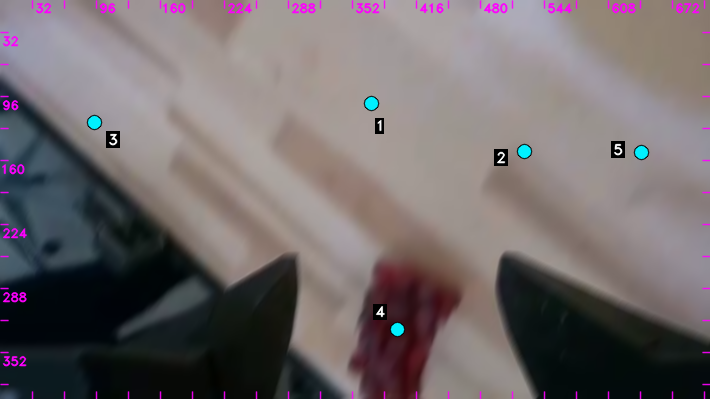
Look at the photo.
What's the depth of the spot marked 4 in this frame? Its depth is about 286 millimeters.
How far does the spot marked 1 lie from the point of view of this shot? Somewhere near 297 millimeters.
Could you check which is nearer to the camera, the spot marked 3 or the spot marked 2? The spot marked 2 is nearer.
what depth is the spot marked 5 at Somewhere near 239 millimeters.
